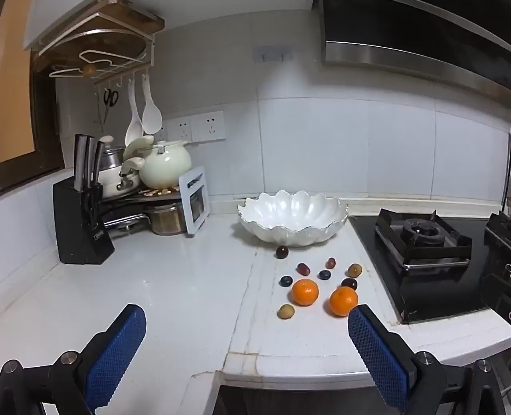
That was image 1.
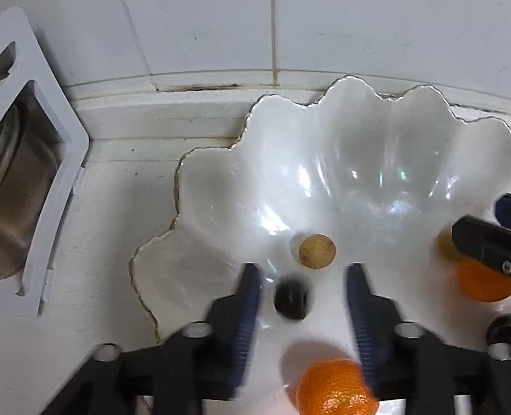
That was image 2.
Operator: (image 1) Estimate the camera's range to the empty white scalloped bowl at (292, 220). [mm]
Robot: The empty white scalloped bowl at (292, 220) sits about 700 millimetres away.
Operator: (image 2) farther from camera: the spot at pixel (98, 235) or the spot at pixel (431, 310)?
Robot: The spot at pixel (98, 235) is further.
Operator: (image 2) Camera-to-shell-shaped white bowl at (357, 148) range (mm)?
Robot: About 210 millimetres.
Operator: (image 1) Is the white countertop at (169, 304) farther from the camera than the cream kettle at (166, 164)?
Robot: No
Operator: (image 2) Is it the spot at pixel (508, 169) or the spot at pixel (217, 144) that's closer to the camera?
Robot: The spot at pixel (508, 169) is in front.
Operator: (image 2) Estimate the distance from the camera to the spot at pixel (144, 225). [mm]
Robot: About 238 millimetres from the camera.
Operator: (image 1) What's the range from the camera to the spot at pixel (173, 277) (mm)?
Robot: Roughly 472 millimetres.
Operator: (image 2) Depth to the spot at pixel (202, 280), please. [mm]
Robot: That's 165 millimetres.
